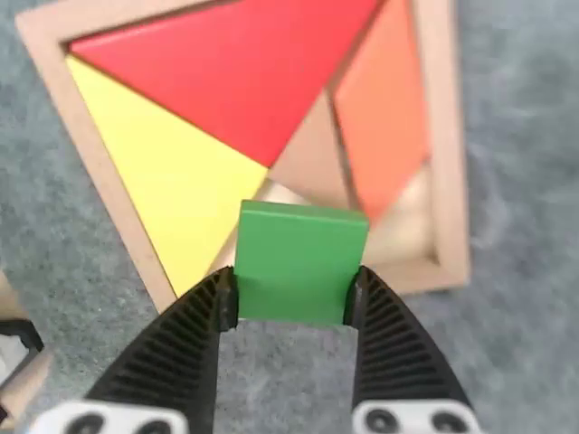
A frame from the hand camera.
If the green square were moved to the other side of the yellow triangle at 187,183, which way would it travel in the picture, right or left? left
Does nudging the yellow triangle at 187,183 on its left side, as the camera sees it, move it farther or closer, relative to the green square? closer
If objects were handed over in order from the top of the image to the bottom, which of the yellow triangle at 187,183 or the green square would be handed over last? the green square
